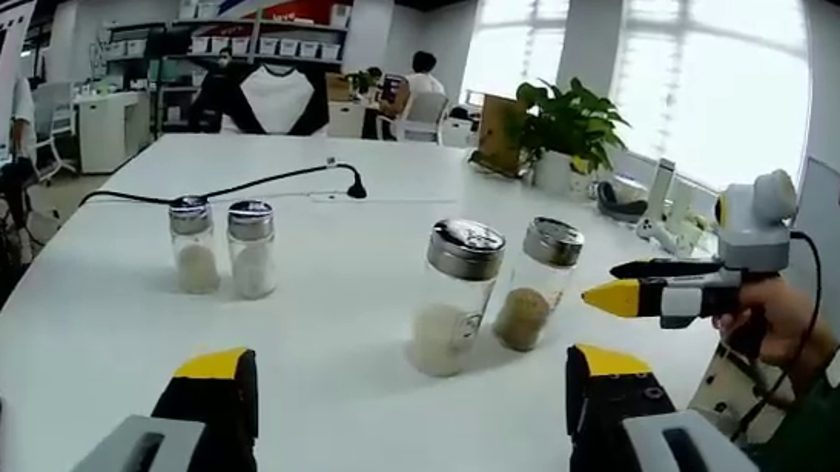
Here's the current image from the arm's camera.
What width must the gripper clear to close on the seasoning bottle at (462,248)?
About 4.6 cm
From where the camera stands, is the potted plant at (562,129) or the seasoning bottle at (462,248) closer?
The seasoning bottle
